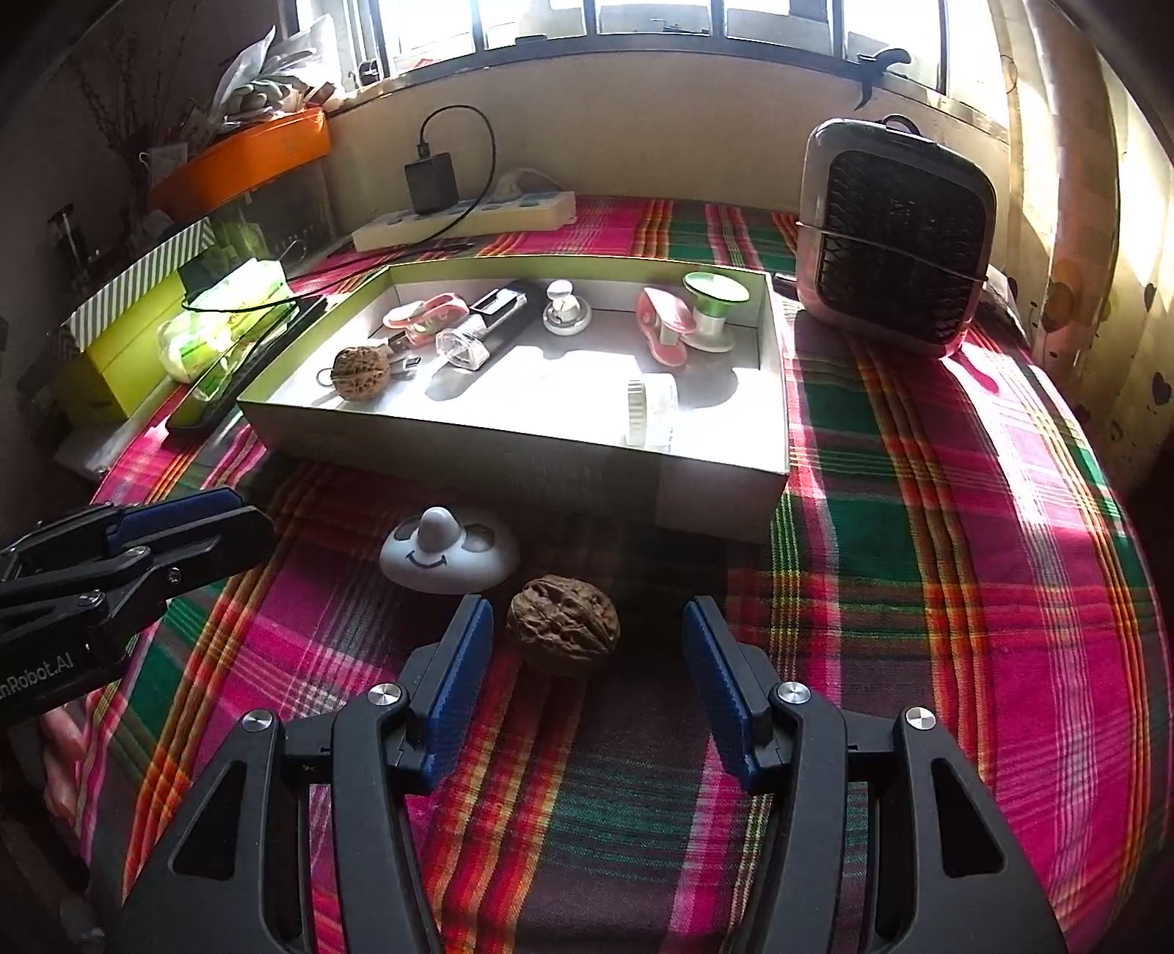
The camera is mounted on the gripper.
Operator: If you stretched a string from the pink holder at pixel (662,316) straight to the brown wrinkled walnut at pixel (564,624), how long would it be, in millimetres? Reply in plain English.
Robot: Straight-line distance, the pink holder at pixel (662,316) to the brown wrinkled walnut at pixel (564,624): 150 millimetres.
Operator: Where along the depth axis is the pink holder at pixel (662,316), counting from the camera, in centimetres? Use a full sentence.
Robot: The pink holder at pixel (662,316) lies at roughly 19.7 centimetres from the camera.
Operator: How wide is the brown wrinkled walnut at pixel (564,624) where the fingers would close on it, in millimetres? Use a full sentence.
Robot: The real width of the brown wrinkled walnut at pixel (564,624) is roughly 29 millimetres.
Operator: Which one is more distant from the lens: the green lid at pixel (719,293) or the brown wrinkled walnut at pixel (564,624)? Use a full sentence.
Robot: For the green lid at pixel (719,293) versus the brown wrinkled walnut at pixel (564,624), the deeper object is the green lid.
